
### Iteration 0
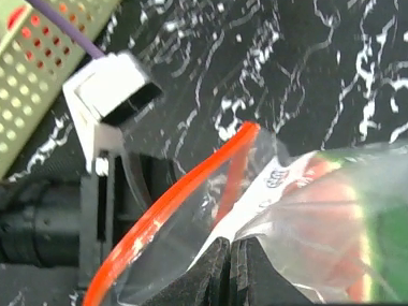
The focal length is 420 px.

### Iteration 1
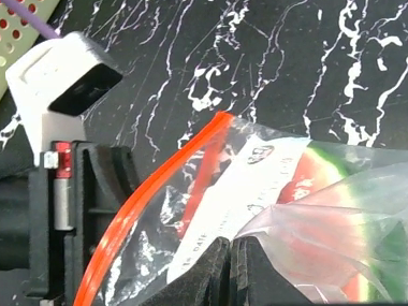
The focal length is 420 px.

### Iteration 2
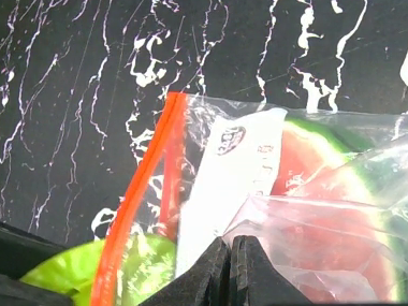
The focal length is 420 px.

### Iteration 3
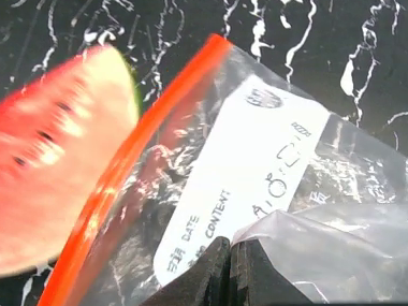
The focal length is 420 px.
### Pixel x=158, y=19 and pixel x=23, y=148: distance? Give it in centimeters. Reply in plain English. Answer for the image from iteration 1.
Straight line: 17.1 centimeters.

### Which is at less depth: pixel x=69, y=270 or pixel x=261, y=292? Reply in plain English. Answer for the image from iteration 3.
Pixel x=261, y=292 is in front.

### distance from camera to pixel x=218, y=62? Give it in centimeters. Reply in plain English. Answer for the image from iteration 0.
The depth is 41.7 centimeters.

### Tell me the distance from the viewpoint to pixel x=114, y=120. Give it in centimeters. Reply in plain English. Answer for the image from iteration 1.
Roughly 38.0 centimeters.

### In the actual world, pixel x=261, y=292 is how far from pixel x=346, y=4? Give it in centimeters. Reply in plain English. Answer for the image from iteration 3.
The distance is about 27.4 centimeters.

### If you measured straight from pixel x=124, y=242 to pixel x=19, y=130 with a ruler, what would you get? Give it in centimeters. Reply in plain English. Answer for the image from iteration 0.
~27.4 centimeters

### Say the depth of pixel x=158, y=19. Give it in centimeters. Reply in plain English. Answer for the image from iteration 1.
The depth is 40.5 centimeters.

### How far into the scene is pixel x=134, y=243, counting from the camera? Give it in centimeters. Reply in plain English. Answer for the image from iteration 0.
23.2 centimeters, roughly.

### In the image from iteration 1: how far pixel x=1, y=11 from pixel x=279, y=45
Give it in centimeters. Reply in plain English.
Straight line: 25.4 centimeters.

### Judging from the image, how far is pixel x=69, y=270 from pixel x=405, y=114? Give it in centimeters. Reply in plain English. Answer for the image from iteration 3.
My estimate is 22.7 centimeters.

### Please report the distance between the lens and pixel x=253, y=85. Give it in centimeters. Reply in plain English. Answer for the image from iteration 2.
28.4 centimeters.

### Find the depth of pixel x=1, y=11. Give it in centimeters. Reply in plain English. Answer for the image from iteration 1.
Depth: 41.5 centimeters.

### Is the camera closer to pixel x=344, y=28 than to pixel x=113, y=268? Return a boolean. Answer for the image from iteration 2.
False

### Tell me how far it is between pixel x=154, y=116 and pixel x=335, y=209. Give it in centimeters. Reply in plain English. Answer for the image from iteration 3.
I get 10.8 centimeters.

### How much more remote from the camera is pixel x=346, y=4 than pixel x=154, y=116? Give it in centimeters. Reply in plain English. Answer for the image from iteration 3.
About 8.3 centimeters.

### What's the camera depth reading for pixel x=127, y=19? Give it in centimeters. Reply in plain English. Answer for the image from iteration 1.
42.0 centimeters or so.

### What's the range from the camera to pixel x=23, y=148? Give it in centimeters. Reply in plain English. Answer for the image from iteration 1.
Looks like 41.1 centimeters.

